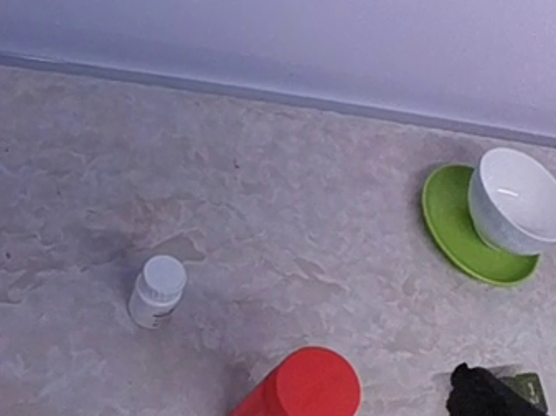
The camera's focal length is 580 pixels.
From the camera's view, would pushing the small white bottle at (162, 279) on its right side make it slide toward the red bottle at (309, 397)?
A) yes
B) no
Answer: B
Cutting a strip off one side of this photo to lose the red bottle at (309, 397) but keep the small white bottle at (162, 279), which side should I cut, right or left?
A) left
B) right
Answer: B
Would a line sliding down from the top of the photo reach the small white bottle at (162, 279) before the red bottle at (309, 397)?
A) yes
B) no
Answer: A
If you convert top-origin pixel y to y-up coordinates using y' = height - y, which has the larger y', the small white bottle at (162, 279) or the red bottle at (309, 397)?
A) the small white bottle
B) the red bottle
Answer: A
